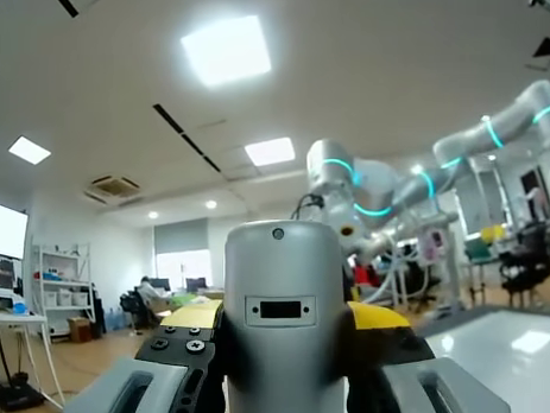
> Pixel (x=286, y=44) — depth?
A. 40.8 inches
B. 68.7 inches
B
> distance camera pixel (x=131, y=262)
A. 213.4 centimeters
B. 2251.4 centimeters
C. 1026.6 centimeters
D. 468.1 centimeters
D
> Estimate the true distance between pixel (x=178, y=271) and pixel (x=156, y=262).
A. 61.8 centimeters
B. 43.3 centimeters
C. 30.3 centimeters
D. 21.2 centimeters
A
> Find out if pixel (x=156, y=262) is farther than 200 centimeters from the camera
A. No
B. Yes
B
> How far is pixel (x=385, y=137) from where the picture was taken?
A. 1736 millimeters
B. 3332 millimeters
B
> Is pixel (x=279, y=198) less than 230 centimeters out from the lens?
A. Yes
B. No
B
